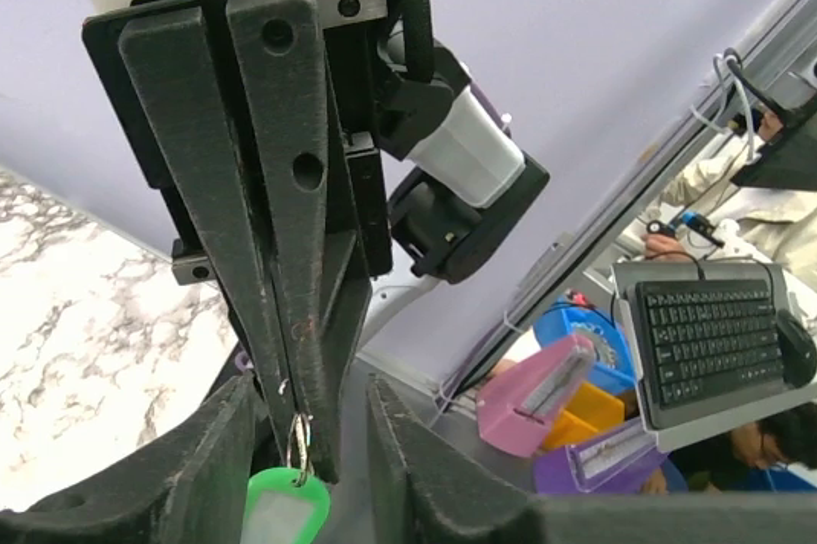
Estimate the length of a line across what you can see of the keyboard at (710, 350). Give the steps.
True span ≈ 12.9 cm
Endpoints: (702, 280), (716, 396)
Apparent span = √((716 − 702)² + (396 − 280)²) = 117 px
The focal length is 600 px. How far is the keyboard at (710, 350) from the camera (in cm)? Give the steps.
Depth = focal length × true span ÷ apparent span = 600 × 12.9 ÷ 117 = 66.2 cm
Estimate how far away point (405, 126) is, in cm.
28.1
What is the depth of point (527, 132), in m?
0.69
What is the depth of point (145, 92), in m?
0.15
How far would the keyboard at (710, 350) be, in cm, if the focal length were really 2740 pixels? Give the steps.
Depth = focal length × true span ÷ apparent span = 2740 × 12.9 ÷ 117 = 302.1 cm
